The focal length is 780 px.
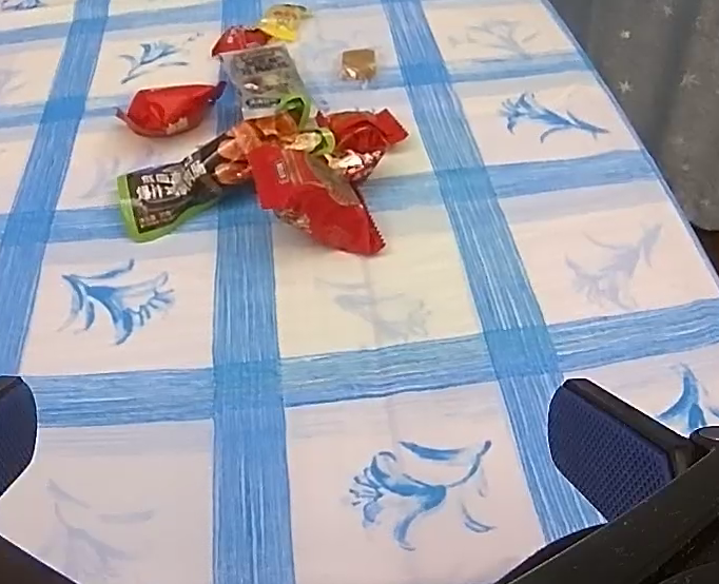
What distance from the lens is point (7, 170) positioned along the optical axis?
1.420ft

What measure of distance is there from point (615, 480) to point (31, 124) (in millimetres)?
451

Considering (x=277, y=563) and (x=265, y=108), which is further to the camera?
(x=265, y=108)

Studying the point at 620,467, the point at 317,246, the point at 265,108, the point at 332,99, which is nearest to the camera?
the point at 620,467

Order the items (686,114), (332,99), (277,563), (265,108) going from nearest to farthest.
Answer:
(277,563) < (265,108) < (332,99) < (686,114)

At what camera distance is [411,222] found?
1.304ft

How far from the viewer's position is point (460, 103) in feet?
1.534

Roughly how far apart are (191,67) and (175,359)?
0.243 meters

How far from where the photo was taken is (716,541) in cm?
7.5

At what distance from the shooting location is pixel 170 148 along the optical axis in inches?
17.45

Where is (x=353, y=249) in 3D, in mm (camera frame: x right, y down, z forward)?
(-3, -20, 380)

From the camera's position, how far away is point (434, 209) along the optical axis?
0.404 meters

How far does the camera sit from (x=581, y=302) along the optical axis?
357mm

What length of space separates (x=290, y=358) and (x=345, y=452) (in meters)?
0.053

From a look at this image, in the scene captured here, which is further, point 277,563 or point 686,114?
point 686,114

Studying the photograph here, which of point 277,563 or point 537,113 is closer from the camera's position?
point 277,563

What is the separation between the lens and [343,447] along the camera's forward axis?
12.19 inches

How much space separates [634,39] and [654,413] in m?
1.117

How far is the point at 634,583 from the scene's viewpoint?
0.065 meters

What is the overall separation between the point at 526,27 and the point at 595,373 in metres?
0.296

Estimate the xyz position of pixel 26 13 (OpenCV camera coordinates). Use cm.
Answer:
(-26.4, -21.9, 56.0)

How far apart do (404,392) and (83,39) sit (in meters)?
0.376

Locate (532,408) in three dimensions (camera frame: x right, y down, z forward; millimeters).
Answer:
(72, 49, 320)
